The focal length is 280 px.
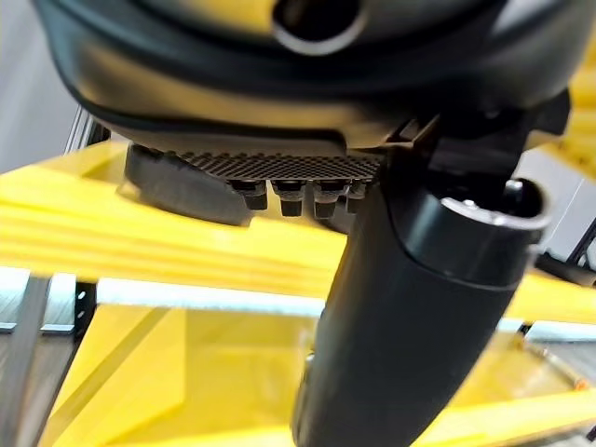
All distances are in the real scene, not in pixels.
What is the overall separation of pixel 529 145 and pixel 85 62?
0.089 m

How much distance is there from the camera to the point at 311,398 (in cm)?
8.7

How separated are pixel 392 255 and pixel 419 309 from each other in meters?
0.013

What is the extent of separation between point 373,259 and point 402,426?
1.91 inches

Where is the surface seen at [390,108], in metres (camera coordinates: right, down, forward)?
(0.015, -0.024, 0.052)

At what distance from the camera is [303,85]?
49 millimetres

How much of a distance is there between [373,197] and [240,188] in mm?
65

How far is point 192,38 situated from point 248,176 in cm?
4.9

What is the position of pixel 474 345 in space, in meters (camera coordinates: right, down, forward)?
(0.037, 0.025, 0.064)

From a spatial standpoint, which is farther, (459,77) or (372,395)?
(372,395)

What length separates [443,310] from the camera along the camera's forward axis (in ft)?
0.201

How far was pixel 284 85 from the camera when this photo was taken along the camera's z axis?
0.161ft

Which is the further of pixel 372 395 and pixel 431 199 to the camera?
pixel 372 395

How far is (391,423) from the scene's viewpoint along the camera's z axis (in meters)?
0.078

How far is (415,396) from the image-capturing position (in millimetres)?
71

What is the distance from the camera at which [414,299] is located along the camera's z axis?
62 mm

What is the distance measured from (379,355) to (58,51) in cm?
8.8

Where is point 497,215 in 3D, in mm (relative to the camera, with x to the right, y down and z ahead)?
(35, -4, 53)

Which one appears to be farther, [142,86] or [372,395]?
[372,395]

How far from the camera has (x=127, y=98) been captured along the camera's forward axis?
5.4 cm

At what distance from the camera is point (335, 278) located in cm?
7.9
